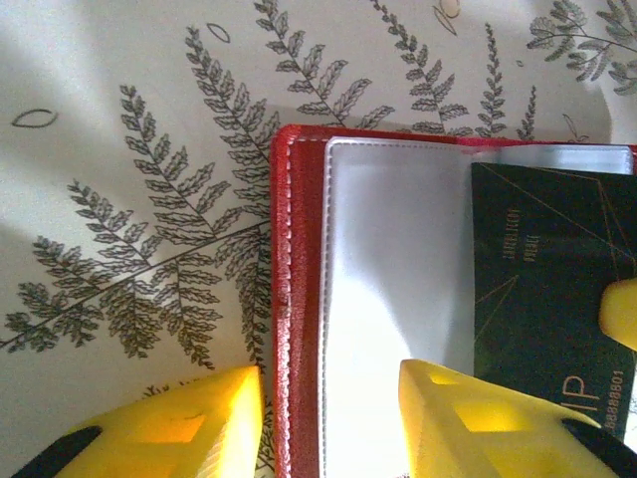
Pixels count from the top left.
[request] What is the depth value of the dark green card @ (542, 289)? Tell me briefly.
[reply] Its depth is about 11 centimeters.
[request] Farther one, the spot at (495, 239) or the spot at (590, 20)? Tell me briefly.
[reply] The spot at (590, 20) lies farther out.
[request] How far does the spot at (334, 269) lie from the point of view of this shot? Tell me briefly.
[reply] Maybe 9 centimeters.
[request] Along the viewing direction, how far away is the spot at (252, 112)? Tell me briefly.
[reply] 9 centimeters, roughly.
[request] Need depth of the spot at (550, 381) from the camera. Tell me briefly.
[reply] Depth: 11 centimeters.
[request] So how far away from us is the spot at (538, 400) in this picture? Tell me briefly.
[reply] Close to 7 centimeters.
